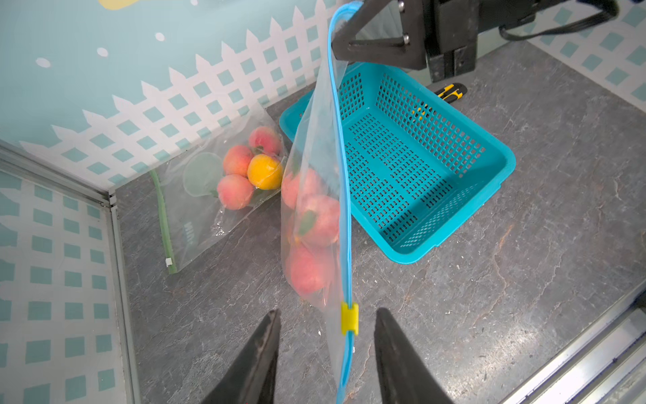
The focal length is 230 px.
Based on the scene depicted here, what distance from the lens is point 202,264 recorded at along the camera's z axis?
454mm

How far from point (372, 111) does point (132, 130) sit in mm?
560

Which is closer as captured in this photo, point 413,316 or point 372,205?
point 413,316

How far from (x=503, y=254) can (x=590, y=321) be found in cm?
13.6

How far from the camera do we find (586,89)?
1.700 feet

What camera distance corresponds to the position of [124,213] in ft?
1.72

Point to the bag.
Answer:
(316, 115)

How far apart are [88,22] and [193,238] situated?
378 mm

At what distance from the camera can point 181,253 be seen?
0.46 meters

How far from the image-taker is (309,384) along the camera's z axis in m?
0.36

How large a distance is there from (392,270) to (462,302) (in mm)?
119

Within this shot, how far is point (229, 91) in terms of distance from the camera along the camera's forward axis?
1.865 feet

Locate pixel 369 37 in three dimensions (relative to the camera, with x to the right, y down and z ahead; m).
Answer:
(0.038, -0.129, 0.196)

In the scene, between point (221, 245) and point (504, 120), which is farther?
point (504, 120)

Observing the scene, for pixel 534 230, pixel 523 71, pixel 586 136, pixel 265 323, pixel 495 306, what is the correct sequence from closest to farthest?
pixel 265 323
pixel 495 306
pixel 534 230
pixel 586 136
pixel 523 71

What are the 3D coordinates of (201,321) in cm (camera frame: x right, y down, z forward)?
(-22.7, 21.5, 41.1)

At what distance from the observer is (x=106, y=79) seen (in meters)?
0.43

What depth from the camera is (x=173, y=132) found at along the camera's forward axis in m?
0.56
